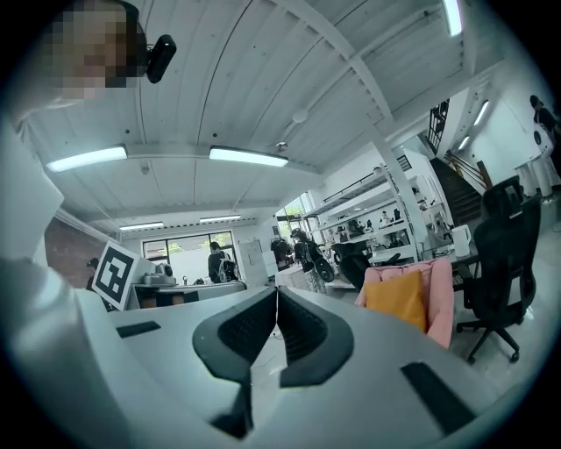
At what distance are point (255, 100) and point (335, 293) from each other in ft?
11.69

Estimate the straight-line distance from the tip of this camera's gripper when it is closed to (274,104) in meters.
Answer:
1.95

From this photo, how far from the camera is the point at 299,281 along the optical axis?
2.34m

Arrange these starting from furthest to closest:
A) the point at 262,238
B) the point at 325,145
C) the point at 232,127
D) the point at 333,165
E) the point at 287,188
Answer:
1. the point at 262,238
2. the point at 287,188
3. the point at 333,165
4. the point at 325,145
5. the point at 232,127

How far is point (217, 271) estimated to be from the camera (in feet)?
6.95

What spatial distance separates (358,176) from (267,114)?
22.177ft

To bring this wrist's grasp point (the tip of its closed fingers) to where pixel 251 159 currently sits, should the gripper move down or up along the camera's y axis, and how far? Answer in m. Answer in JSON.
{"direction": "up", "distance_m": 0.954}

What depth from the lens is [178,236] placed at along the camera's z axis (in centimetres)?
421.0

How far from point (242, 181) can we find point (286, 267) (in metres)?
4.12

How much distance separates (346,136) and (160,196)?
4031 millimetres

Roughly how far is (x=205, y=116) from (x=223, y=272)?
2303 mm

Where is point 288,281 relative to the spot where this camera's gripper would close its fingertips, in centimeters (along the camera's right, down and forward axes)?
(16.8, 105.7, 224.4)

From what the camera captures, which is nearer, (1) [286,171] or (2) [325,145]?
(2) [325,145]

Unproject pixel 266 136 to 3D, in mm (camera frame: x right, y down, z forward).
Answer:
(-203, -1321, 1811)

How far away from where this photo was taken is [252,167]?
247.1 cm

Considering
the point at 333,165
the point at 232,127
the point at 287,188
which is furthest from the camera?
the point at 287,188

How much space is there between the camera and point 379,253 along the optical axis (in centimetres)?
215.6

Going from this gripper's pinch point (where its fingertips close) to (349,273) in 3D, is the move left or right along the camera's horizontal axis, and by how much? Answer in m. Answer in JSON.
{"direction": "right", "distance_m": 0.614}

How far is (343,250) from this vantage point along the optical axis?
1.25 m

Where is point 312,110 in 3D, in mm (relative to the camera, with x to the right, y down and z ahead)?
(452, -1577, 1497)

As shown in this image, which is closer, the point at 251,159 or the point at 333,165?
the point at 251,159

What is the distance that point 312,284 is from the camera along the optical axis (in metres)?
2.26

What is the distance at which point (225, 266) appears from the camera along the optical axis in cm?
216.6

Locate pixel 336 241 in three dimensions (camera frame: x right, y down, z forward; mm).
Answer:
(1224, 415, 2754)

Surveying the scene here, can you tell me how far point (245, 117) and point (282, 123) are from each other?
21.06 inches

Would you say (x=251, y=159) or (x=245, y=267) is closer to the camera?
(x=251, y=159)

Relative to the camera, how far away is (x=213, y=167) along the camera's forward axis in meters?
2.09
